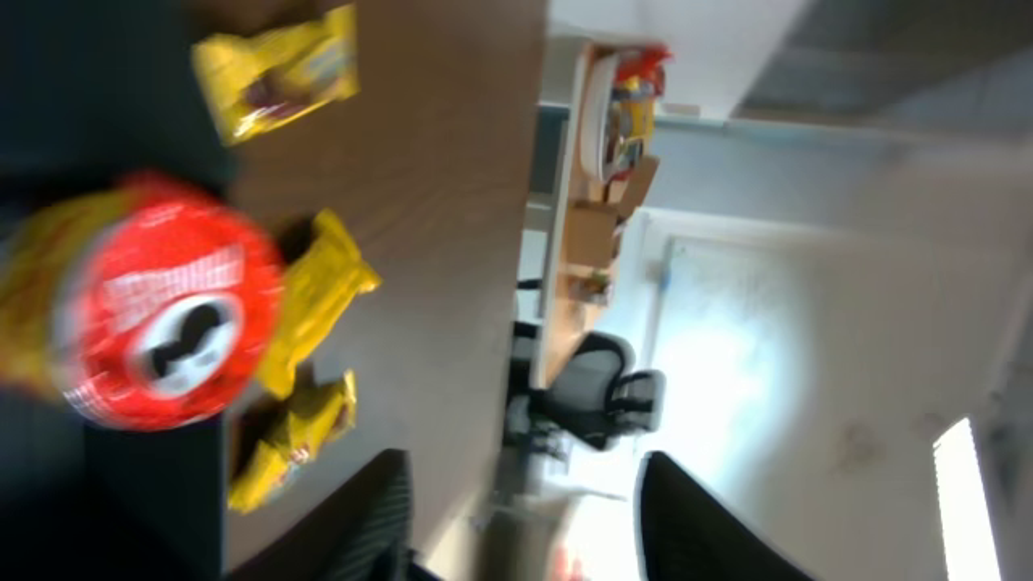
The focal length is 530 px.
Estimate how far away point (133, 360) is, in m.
0.141
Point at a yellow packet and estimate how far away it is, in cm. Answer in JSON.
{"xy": [275, 75], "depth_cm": 27.4}
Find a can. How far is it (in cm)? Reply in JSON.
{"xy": [141, 284], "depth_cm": 14.0}
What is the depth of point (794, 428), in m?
2.860
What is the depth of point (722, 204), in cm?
287.3
